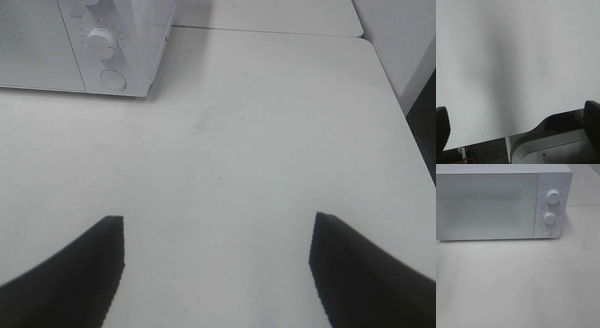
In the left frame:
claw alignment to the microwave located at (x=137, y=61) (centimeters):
10 to the left / 2 up
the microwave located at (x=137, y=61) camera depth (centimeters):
48
